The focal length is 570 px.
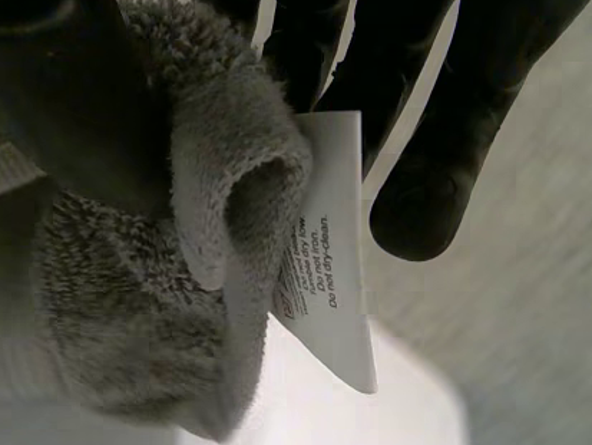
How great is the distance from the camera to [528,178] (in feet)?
2.10

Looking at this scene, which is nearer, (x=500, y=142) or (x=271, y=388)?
(x=271, y=388)

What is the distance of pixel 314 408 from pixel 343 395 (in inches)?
2.20

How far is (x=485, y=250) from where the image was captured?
0.67 metres

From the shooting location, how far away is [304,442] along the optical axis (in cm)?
42.9

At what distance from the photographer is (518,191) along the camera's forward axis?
0.65 m

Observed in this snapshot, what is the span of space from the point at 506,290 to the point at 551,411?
161 millimetres

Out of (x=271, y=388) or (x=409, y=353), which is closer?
(x=271, y=388)

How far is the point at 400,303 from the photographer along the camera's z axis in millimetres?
702

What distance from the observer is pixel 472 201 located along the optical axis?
657mm

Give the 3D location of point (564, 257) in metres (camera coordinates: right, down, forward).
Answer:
(0.293, 0.040, 0.651)

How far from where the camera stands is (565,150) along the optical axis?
626mm

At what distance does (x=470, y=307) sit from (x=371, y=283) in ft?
0.39

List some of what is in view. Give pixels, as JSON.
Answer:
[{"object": "white printed label", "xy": [334, 269]}]

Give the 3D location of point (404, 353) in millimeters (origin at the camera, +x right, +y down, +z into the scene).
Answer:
(133, 162, 702)

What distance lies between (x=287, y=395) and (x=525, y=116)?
0.39m

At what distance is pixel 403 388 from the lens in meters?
0.62
